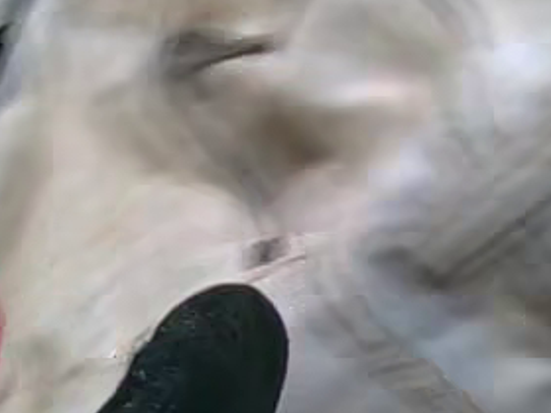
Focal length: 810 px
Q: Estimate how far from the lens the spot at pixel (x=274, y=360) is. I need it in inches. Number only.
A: 4.0
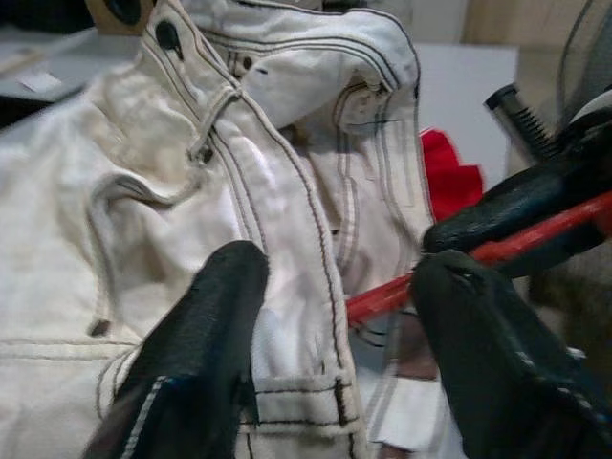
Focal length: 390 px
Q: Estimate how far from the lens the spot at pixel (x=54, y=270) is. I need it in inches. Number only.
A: 7.7
